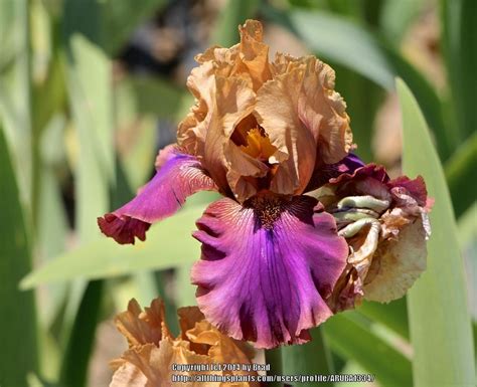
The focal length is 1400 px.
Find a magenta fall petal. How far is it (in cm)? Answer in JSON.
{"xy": [268, 268], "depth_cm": 63.7}
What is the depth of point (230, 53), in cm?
68.2
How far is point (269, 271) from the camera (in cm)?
63.6
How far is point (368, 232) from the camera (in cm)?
66.0
